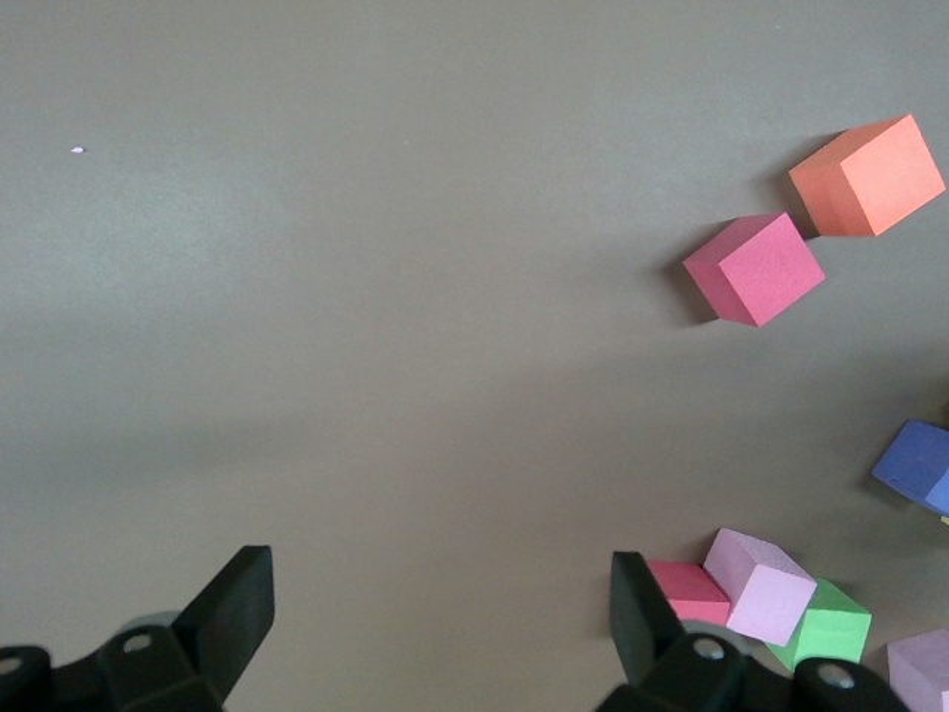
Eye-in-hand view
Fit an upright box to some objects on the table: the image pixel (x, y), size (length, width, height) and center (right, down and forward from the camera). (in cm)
- pink cube: [755, 269], [6.8, 6.6, 5.9], [20.7, -6.7, 44.0] cm

